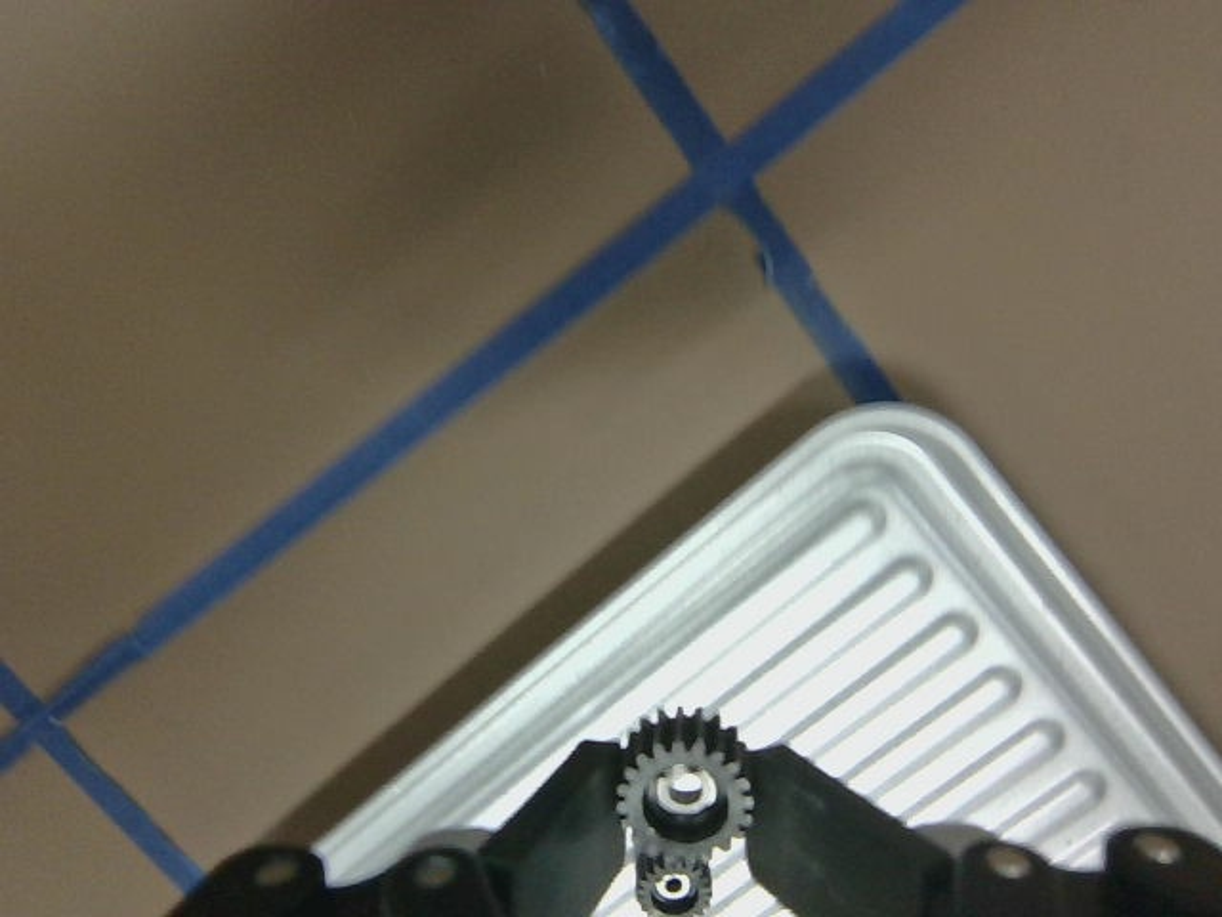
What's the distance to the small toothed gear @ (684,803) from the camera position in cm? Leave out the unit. 14.4
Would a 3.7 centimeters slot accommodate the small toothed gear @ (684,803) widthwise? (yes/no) Yes.
